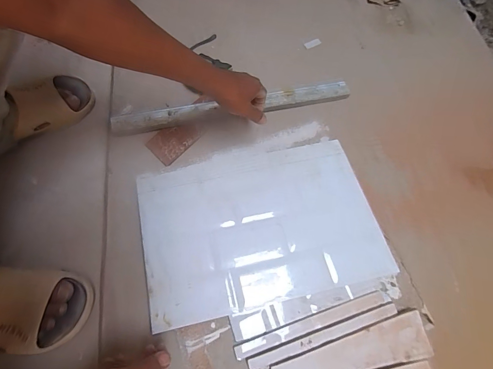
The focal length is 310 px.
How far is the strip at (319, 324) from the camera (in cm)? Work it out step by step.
Opposite edges: (233, 347), (388, 295)
Physical size ≈ 25.3 cm
Size in pixels = √((388 − 233)² + (347 − 295)²) = 163 px
Depth = focal length × physical size ÷ size in pixels = 310 × 25.3 ÷ 163 = 48.1 cm
